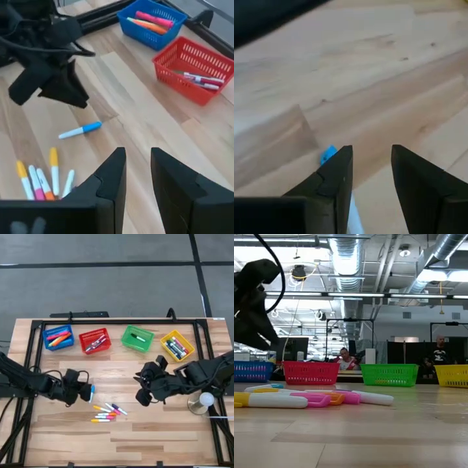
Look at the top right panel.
(1) Tell me which of pixel (301, 136) and pixel (370, 94) is more distant from the lens. Answer in a sentence.
Solution: Pixel (370, 94) is deeper.
(2) Tell me which of pixel (369, 172) and pixel (270, 173) is more distant from the lens. Answer in a sentence.
Solution: Pixel (369, 172) is deeper.
(3) Tell me which of pixel (327, 34) and pixel (306, 169) is more distant from the lens. Answer in a sentence.
Solution: Pixel (327, 34) is deeper.
